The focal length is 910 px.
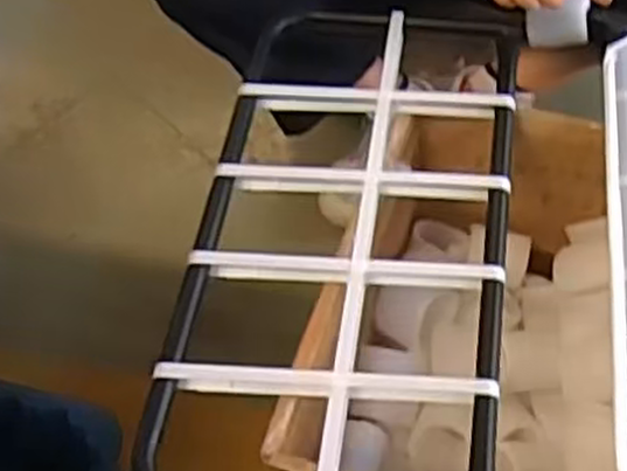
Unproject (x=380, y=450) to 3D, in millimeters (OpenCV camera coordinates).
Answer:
(62, 193, 819)

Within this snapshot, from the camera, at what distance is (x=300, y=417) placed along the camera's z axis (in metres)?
0.73

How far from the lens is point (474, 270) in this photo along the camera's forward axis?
29.74 inches

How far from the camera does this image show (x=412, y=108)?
874 millimetres

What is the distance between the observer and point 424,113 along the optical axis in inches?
34.79

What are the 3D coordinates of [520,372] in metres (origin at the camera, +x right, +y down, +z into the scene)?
(0.215, 0.141, 0.919)

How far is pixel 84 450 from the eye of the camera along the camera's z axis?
0.96 m

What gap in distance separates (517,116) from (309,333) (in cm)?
30.7

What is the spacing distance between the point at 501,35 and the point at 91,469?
1.952 feet

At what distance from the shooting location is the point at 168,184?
1298mm

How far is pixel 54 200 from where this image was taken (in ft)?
4.21

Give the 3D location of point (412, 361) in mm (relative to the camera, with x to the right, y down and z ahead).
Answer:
(96, 120, 860)

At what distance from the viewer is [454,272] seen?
76.2cm

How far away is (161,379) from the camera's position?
722 millimetres
